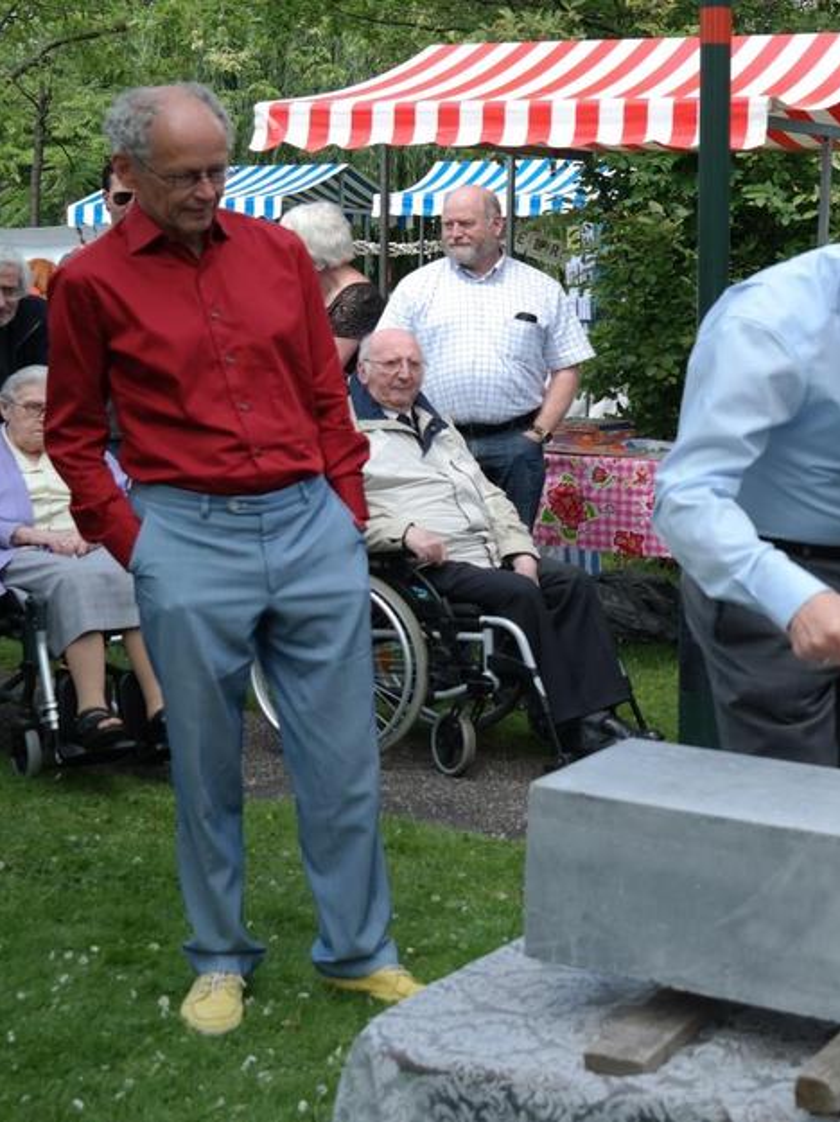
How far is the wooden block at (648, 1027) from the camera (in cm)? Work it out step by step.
Opposite edges: (594, 1072), (696, 997)
Physical size ~ 19.2 cm
Size in the image = sqrt((696 - 594)**2 + (1072 - 997)**2) = 127 px
Focal length ~ 2060 px
Depth = focal length * physical size / size in the image = 2060 * 19.2 / 127 = 311.4 cm
